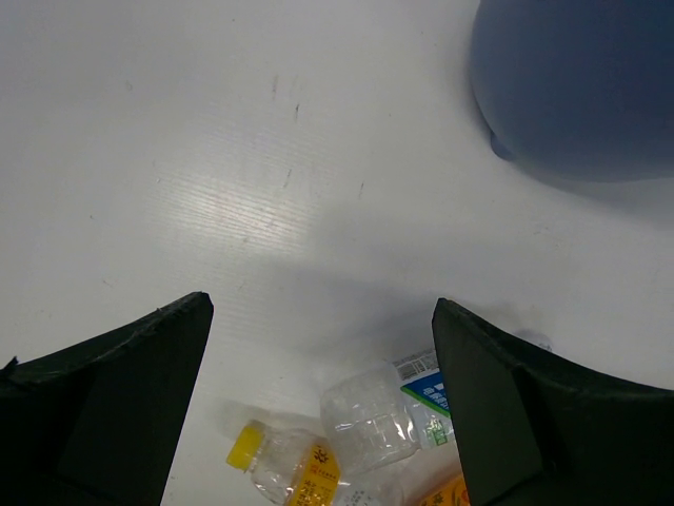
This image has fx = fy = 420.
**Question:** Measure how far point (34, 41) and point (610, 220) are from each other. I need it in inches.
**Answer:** 20.4 inches

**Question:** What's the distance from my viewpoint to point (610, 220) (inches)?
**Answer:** 14.5 inches

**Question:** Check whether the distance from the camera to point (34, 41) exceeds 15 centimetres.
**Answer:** Yes

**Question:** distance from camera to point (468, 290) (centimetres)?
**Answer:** 36.7 centimetres

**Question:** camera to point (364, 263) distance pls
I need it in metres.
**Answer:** 0.361 metres

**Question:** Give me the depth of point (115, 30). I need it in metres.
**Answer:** 0.342 metres

